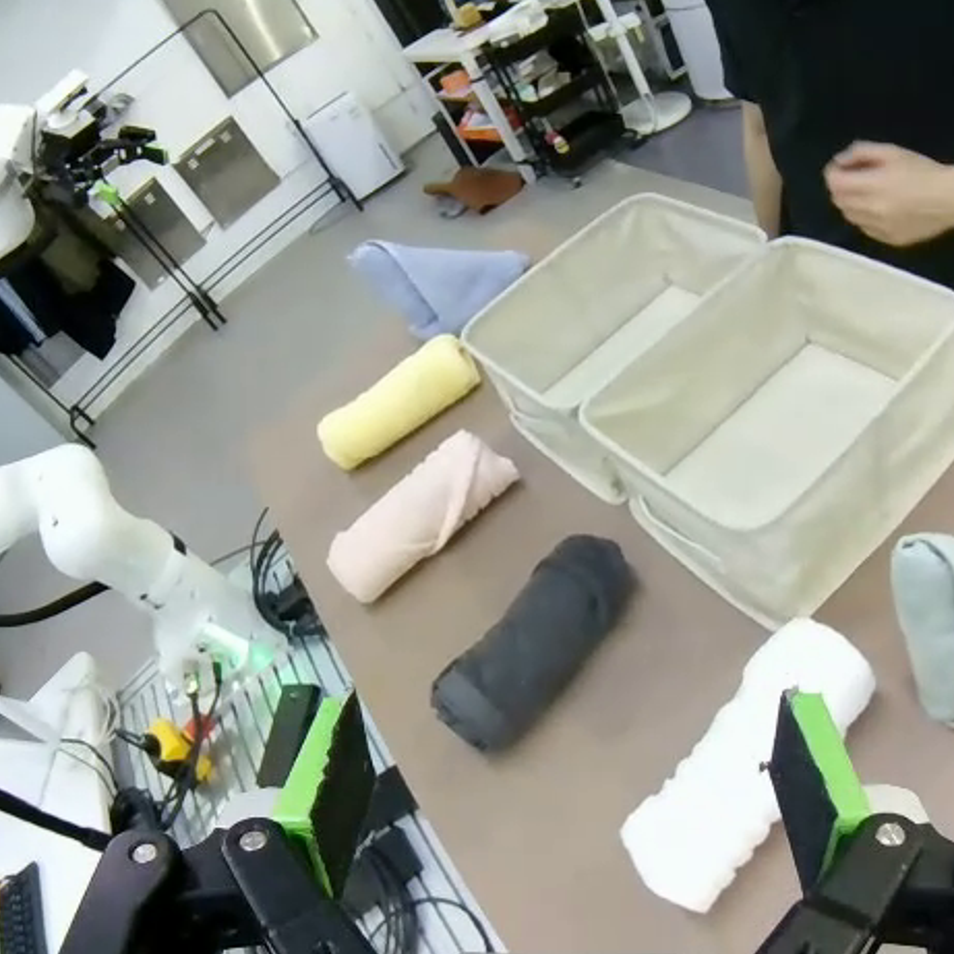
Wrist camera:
The real-world width of the dark grey towel near (497, 688) is close to 7.7 cm.
The distance from the camera to the dark grey towel near (497, 688) is 59.6 cm.
The actual length of the dark grey towel near (497, 688) is close to 21.1 cm.
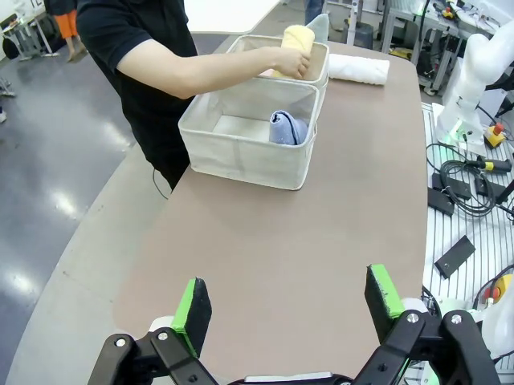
The real-world width of the blue towel near (287, 130) is close to 5.9 cm.
The distance from the camera to the yellow roll near (299, 36) is 71.0 cm.
